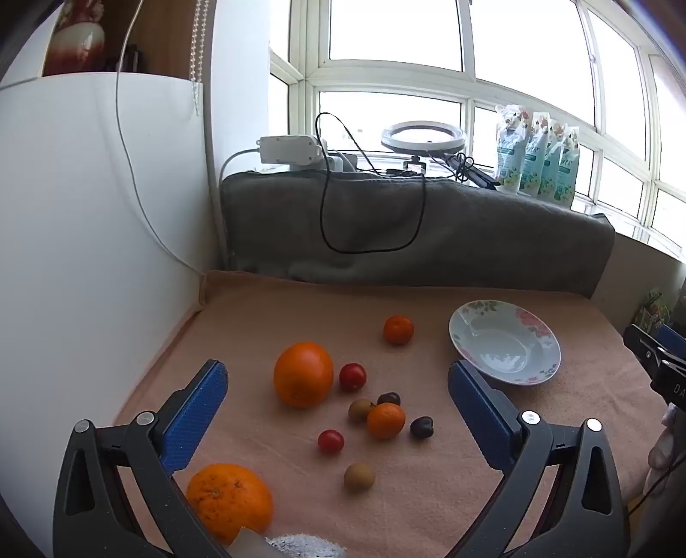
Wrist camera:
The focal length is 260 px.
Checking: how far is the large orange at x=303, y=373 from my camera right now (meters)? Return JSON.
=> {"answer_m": 0.244}
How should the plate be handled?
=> Gently, by its rim.
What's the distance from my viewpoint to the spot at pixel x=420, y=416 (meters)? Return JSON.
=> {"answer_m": 0.249}
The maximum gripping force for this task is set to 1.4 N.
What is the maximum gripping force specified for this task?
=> 1.4 N
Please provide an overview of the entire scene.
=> A surface covered with a brownish-pink cloth holds several round, fruit-like items in orange, red, brown and dark colours, along with a white plate decorated with flowers. The two arms of a gripper with blue pads extend into view from the lower edge. Behind the surface, a grey covering lies beneath bright windows, where a ring-shaped device, cables and patterned packages are located.
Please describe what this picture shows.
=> The picture shows a robotic gripper above a cloth-covered surface on which assorted round fruits and a floral-patterned plate are placed, with windows in the background.
